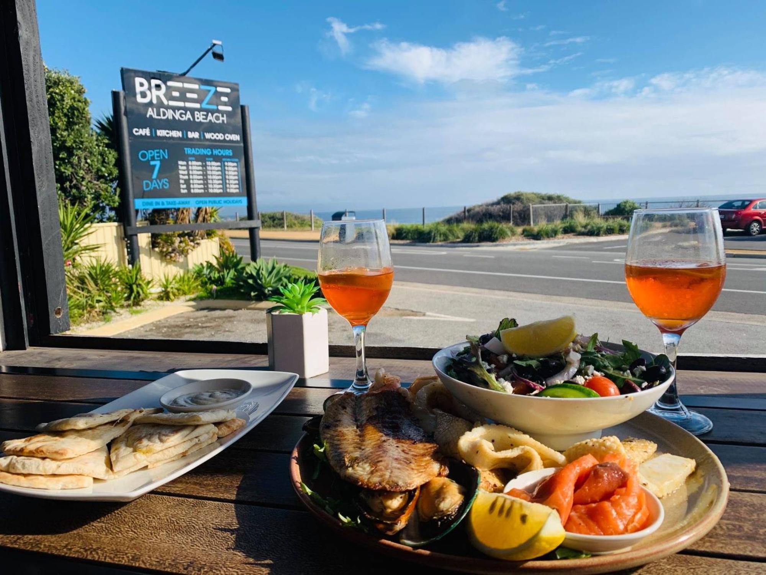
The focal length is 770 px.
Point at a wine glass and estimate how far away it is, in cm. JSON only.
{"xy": [675, 284], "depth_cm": 69.1}
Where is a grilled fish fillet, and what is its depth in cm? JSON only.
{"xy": [377, 441], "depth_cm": 53.4}
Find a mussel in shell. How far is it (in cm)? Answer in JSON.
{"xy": [442, 504], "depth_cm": 48.3}
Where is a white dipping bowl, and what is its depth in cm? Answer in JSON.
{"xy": [550, 411], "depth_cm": 55.8}
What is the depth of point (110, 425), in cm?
62.6
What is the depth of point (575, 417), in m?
0.561
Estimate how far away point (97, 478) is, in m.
0.575
